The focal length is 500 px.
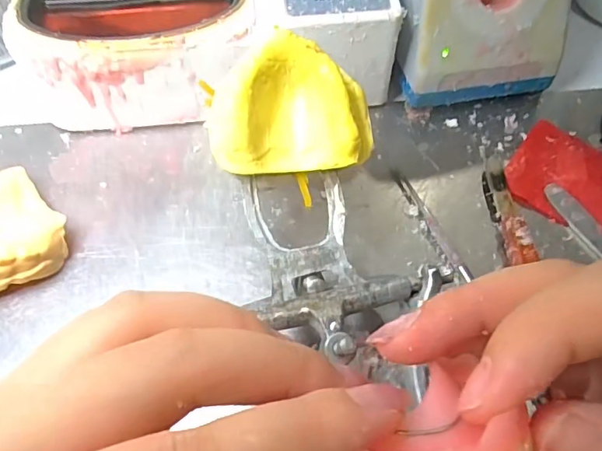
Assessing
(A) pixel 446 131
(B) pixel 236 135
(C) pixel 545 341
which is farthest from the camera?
(A) pixel 446 131

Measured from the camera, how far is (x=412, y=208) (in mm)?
243

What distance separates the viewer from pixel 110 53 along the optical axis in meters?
0.229

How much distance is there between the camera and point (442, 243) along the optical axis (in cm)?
23.0

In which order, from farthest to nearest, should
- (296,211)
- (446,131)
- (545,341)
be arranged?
(446,131)
(296,211)
(545,341)

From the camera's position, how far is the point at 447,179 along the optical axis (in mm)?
252

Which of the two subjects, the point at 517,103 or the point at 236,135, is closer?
the point at 236,135

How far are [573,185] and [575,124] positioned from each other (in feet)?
0.151

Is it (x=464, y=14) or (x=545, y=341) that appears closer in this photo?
(x=545, y=341)

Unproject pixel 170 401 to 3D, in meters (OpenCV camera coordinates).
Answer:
(-0.023, 0.032, 0.089)

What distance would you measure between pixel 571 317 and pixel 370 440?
1.74 inches

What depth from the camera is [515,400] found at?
0.091m

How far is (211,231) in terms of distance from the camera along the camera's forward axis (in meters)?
0.236

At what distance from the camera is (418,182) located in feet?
0.824

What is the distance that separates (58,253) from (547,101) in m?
0.270

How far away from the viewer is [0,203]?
8.97 inches

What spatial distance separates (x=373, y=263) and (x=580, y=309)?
0.446 feet

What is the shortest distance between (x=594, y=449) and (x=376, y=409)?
0.043 metres

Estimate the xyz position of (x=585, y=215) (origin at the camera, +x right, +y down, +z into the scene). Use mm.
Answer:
(137, -5, 239)

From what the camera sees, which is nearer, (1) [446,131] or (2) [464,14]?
(2) [464,14]

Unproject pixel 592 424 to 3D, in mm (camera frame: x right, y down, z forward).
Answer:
(56, 39, 96)

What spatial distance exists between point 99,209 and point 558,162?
23.5 cm

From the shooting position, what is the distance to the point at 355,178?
253 millimetres
